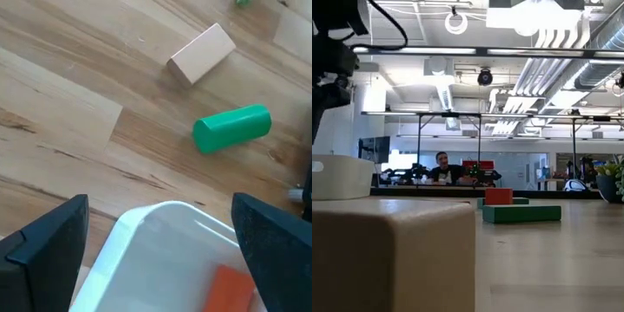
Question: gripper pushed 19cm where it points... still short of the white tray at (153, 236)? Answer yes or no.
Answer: No.

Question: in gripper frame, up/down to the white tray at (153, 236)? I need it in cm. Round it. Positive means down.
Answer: +9

